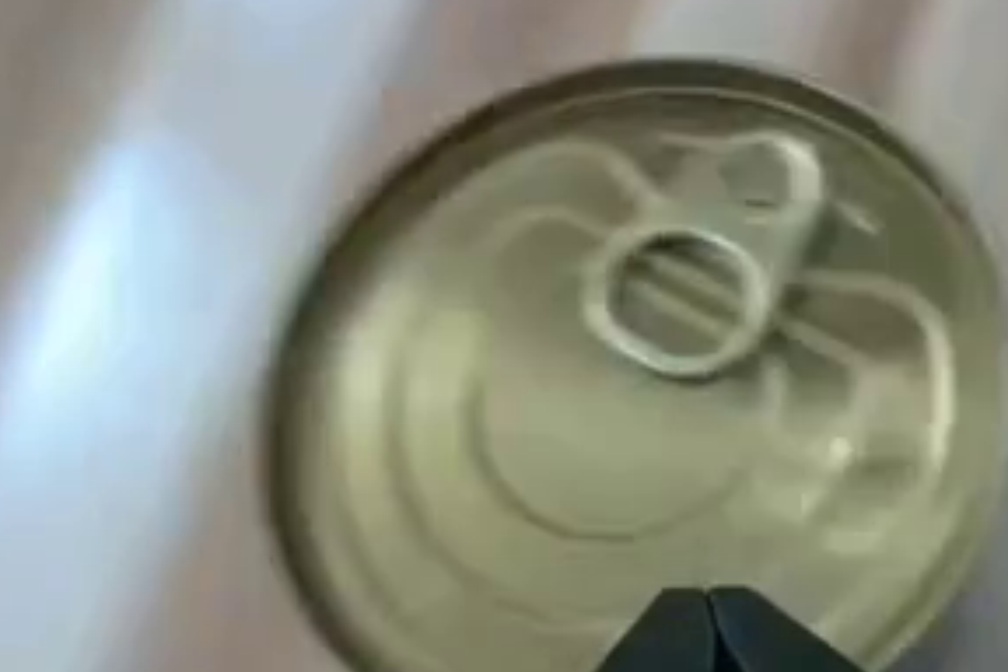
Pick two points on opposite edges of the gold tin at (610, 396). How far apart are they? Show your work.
Physical span ≈ 8.4 cm
Opposite edges: (270, 473), (1001, 308)
Span in pixels = √((1001 − 270)² + (473 − 308)²) = 749 px
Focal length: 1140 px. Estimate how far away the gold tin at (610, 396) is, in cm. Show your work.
Depth = focal length × physical span ÷ span in pixels = 1140 × 8.4 ÷ 749 = 12.8 cm
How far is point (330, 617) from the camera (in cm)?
12.7
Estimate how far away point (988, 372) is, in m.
0.121
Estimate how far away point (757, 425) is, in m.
0.123
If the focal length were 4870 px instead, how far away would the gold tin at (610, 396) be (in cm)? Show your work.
Depth = focal length × physical span ÷ span in pixels = 4870 × 8.4 ÷ 749 = 54.6 cm
